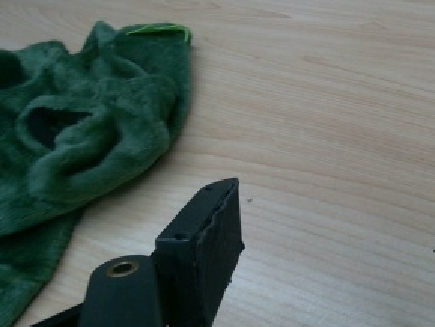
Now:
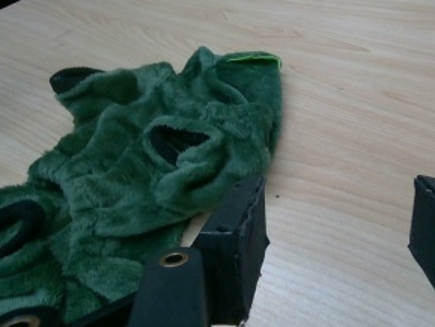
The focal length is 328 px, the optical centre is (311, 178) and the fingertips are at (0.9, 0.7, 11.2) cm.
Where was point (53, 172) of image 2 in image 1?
out of view
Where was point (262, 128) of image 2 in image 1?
[157, 101]
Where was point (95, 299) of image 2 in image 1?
out of view
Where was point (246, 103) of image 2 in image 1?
[143, 76]
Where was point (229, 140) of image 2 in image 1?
[120, 118]
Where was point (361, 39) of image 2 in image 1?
[281, 6]
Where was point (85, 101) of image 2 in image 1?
out of view
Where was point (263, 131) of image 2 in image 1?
[158, 104]
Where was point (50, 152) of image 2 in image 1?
out of view
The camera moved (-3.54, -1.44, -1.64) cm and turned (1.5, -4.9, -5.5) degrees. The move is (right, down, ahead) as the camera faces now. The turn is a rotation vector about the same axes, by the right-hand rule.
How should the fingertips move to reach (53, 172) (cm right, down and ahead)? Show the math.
Same point in image 1: out of view, so can't triangulate
Depth ≈ 20.4 cm
Right of the camera ≈ -16.2 cm
Down from the camera ≈ -0.4 cm
From the fingertips = (right, down, depth) - fingertips = (-16.2, -0.4, 20.4) - (0.9, 0.7, 11.2) = (-17.1, -1.1, 9.2) cm
Between the fingers? no
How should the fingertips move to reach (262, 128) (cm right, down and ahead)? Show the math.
Same point in image 1: (157, 101)
Lens distortion: small
Without the rotation = (157, 101) rotated by (-1.5, 4.9, 5.5) degrees = (198, 100)
Disparity in x = 198 - 262 = -64 px
Pixels from centre = 198 - 311 = -113 px
Depth = (focal length × move right - pixels from centre × move ahead) / disparity = (328 × (-3.54) - (-113) × (-1.64)) / (-64) = (-1161.12 - 185.32) / (-64) = -1346.44 / (-64) = 21.0 cm
Right of the camera = (x - centre x) × depth / focal length = (262 - 311) × 21.0 / 328 = -3.1 cm
Down from the camera = (y - centre y) × depth / focal length = (128 - 178) × 21.0 / 328 = -3.2 cm
From the fingertips = (right, down, depth) - fingertips = (-3.1, -3.2, 21.0) - (0.9, 0.7, 11.2) = (-4.0, -3.9, 9.8) cm
Between the fingers? no
